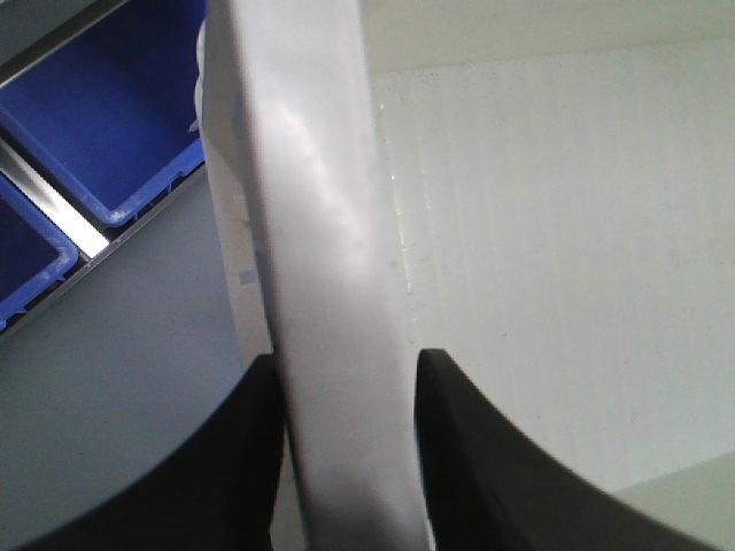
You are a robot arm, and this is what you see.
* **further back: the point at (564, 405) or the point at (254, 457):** the point at (564, 405)
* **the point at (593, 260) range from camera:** 32 cm
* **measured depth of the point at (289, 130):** 8 cm
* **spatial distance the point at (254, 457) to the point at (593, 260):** 29 cm
